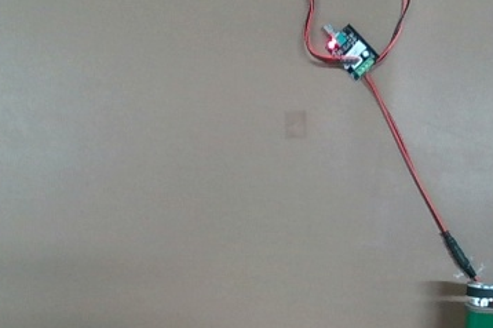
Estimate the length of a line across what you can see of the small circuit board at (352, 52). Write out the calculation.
True size ≈ 6.5 cm
Endpoints: (327, 25), (368, 70)
Apparent size = √((368 − 327)² + (70 − 25)²) = 61 px
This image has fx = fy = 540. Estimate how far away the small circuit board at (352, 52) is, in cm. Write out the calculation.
Depth = focal length × true size ÷ apparent size = 540 × 6.5 ÷ 61 = 57.5 cm
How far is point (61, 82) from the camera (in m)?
0.572
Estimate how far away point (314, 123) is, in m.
0.576
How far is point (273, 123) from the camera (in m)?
0.576
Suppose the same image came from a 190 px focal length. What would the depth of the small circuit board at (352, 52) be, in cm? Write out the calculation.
Depth = focal length × true size ÷ apparent size = 190 × 6.5 ÷ 61 = 20.2 cm
